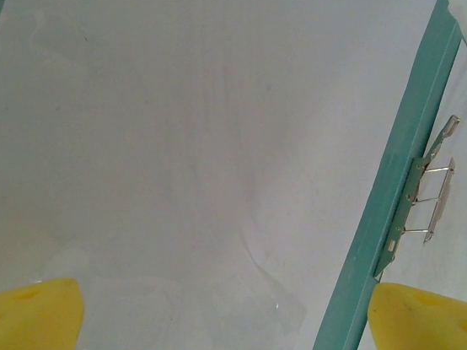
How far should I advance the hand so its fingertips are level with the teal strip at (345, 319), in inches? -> around 3.8 inches
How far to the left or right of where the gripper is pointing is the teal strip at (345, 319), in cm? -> right 8.6 centimeters
